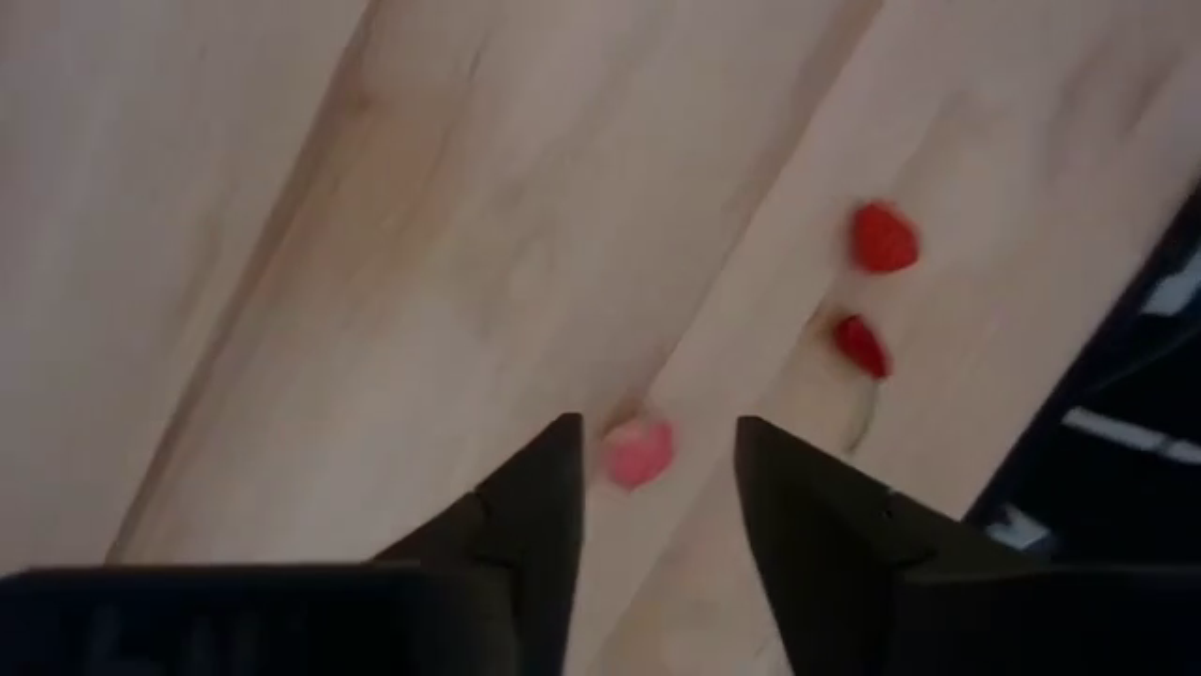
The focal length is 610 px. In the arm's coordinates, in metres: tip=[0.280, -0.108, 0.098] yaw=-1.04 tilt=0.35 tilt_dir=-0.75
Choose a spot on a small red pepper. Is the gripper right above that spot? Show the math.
Small red pepper: at (856, 340)
Spot straight below the gripper: (531, 325)
Offset right in the picture ≈ 0.127 m
Offset up in the picture ≈ -0.012 m
Picture right, in the arm's axes = (cos(yaw), sin(yaw)) = (cos(-1.04), sin(-1.04)) = (0.506, -0.862)
Picture up, in the arm's axes = (-sin(yaw), cos(yaw)) = (0.862, 0.506)
Move = offset right * picture right + offset up * picture up = 0.127 * (0.506, -0.862) + (-0.012) * (0.862, 0.506) = (0.054, -0.116) m
Target = tip + move = (0.280, -0.108) + (0.054, -0.116) = (0.334, -0.224) m
Distance to move = sqrt(0.054^2 + (-0.116)^2) = 0.128 m
Lined up (within 0.02 m)? 0.128 >= 0.02, so no
